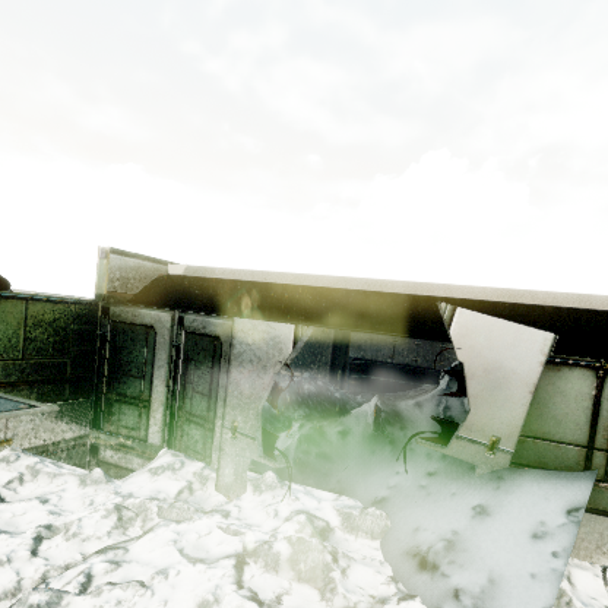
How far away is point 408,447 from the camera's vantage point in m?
7.05

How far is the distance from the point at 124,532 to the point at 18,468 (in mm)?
2464

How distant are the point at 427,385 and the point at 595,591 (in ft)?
18.6

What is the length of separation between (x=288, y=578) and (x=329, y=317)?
3800mm

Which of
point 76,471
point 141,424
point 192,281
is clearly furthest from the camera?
point 192,281

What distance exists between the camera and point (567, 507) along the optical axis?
16.4 feet

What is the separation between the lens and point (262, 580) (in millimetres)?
4763

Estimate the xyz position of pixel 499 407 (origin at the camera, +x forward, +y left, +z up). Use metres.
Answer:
(5.84, -2.50, -1.34)

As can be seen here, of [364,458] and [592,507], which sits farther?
[364,458]

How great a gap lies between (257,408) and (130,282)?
488 centimetres

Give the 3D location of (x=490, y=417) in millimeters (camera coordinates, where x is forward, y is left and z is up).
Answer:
(5858, -2401, -1479)

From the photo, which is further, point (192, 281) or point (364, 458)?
point (192, 281)

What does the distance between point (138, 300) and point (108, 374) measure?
152 cm

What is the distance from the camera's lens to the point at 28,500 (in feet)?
19.8

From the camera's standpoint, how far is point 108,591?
432 cm

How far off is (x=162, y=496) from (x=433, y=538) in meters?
3.66

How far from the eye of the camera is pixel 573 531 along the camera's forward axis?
4665 mm

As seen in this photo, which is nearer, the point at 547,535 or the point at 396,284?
the point at 547,535

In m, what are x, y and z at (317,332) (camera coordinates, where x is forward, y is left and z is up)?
(11.20, -0.34, -0.74)

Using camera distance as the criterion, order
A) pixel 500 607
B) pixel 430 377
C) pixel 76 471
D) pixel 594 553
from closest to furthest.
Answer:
pixel 500 607 < pixel 594 553 < pixel 76 471 < pixel 430 377

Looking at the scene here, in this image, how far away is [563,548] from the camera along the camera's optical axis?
4.50m

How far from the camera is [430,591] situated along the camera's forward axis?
179 inches

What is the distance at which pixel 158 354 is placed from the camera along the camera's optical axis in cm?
836
